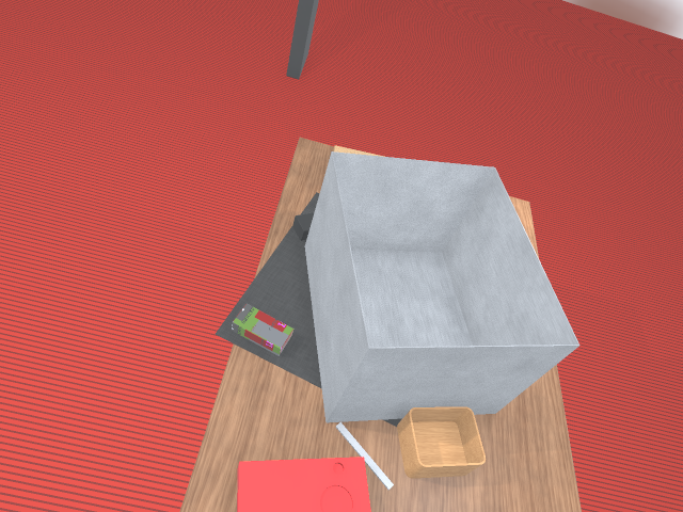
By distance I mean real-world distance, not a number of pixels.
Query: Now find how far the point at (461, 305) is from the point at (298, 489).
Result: 19.5 in.
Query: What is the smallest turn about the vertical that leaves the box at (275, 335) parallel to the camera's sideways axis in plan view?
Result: 25°.
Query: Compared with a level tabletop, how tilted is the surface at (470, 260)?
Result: 90°.
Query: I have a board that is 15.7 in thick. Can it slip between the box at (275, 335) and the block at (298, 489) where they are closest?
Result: No.
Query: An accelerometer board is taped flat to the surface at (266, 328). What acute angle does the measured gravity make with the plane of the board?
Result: 90°.
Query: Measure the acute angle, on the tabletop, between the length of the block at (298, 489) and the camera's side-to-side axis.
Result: 6°.
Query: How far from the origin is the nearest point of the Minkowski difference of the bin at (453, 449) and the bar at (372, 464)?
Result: 1.1 in.
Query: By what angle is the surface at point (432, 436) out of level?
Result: 0°.
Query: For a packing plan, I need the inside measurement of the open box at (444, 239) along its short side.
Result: 12.2 in.
